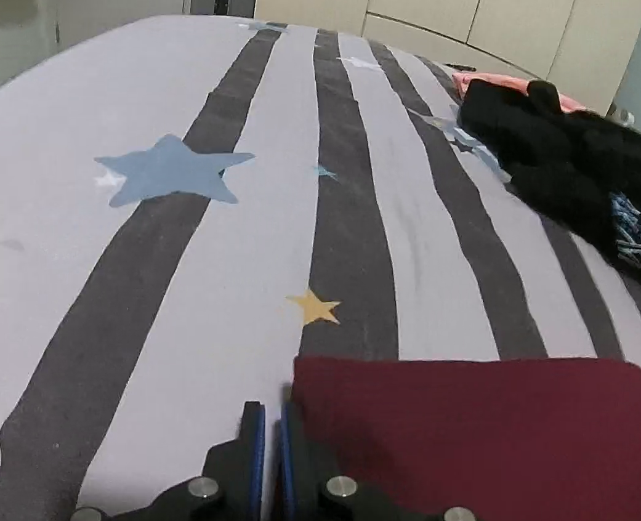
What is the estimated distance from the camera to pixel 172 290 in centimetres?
15.9

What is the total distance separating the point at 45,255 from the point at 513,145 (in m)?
0.423

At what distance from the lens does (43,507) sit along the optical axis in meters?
0.079

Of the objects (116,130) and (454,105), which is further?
(454,105)

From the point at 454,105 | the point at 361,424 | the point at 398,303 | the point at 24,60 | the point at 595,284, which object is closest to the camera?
the point at 361,424

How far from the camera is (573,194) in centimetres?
29.1

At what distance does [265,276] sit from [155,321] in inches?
2.17

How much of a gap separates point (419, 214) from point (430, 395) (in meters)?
0.139

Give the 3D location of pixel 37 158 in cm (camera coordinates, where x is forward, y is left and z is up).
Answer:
(22.1, 20.7, 8.6)

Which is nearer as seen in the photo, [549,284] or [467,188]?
[549,284]

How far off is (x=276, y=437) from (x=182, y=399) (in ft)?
0.119

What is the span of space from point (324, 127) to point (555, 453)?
0.951ft

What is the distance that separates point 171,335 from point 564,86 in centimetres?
180.9

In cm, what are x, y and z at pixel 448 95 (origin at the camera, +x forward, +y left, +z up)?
(52.0, -19.8, 25.5)

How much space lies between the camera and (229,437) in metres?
0.116

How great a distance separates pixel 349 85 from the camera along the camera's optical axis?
0.428 meters

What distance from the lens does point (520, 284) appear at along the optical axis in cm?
22.4

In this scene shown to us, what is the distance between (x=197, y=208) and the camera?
0.205m

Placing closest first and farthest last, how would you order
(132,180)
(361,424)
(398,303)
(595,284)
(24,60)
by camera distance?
(361,424)
(398,303)
(132,180)
(595,284)
(24,60)

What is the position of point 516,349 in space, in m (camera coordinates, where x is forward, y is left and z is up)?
(0.181, -0.107, -0.043)

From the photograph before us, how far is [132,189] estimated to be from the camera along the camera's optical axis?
20.8 centimetres

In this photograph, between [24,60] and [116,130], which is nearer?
[116,130]

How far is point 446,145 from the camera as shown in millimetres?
359
